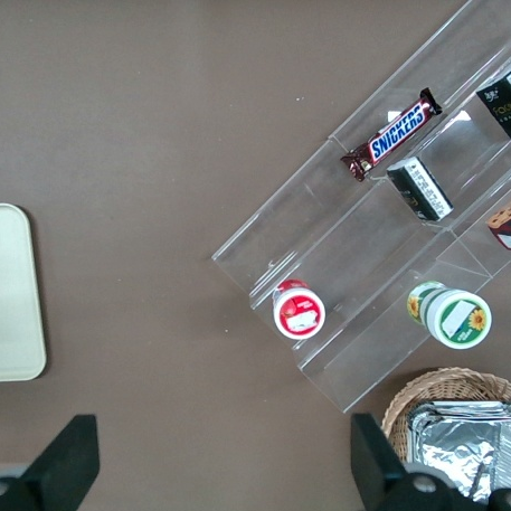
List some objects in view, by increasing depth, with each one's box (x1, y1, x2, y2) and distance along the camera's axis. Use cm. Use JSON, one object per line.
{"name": "white green round container", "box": [407, 281, 492, 349], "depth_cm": 38.9}
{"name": "chocolate bar", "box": [387, 158, 453, 221], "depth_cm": 42.5}
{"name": "white red round container", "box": [273, 280, 325, 340], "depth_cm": 42.7}
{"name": "chocolate bar", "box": [341, 88, 442, 181], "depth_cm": 51.1}

